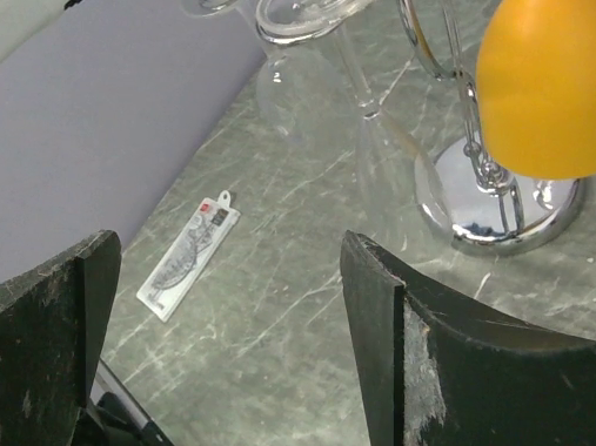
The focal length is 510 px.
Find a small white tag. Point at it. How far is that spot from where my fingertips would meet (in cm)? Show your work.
Where the fingertips would meet: pixel (229, 247), depth ≈ 14.9 cm
Small white tag: pixel (175, 274), depth ≈ 70.5 cm
Ahead = object depth - fingertip depth = 70.5 - 14.9 = 55.6 cm
Right of the fingertips ≈ -9.6 cm
Down from the fingertips ≈ 10.7 cm
Total distance = √(ahead² + right² + down²) = √(55.6² + (-9.6)² + 10.7²) = 57.4 cm
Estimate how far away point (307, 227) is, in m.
0.62
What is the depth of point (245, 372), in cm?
55.7
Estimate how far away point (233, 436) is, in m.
0.52
